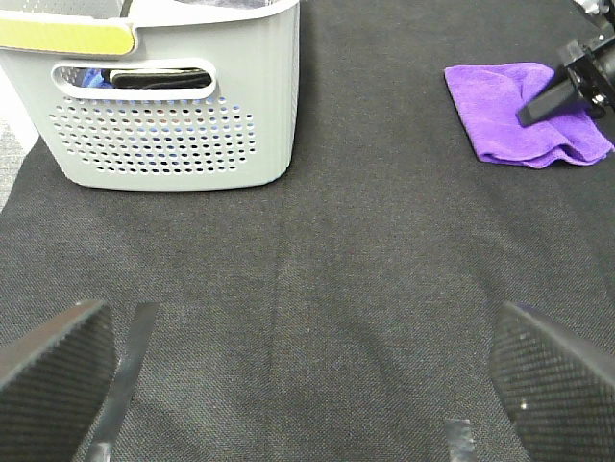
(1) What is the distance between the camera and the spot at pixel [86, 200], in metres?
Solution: 0.472 metres.
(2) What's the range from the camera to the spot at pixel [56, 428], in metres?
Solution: 0.092 metres.
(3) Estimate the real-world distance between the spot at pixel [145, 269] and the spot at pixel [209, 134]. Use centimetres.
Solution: 13.2 centimetres.
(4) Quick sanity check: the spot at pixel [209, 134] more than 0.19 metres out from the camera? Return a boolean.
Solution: True
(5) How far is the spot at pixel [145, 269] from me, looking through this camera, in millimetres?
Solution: 418 millimetres.
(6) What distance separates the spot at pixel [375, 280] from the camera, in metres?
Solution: 0.399 metres.
